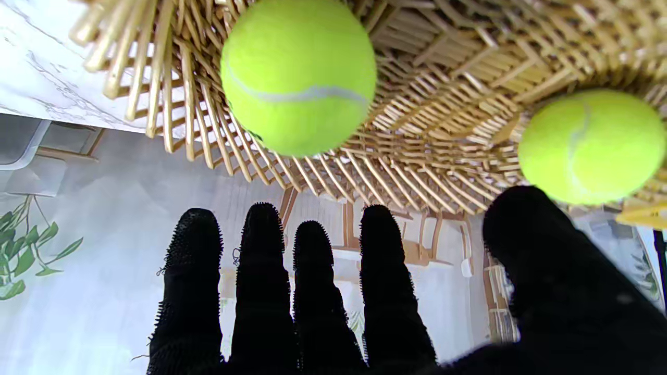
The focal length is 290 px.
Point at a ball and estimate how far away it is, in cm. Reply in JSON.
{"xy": [591, 145], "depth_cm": 14.1}
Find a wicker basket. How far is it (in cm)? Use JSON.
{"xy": [480, 58], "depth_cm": 14.7}
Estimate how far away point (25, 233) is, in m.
0.42
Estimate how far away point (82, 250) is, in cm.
43.8
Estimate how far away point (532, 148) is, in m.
0.17
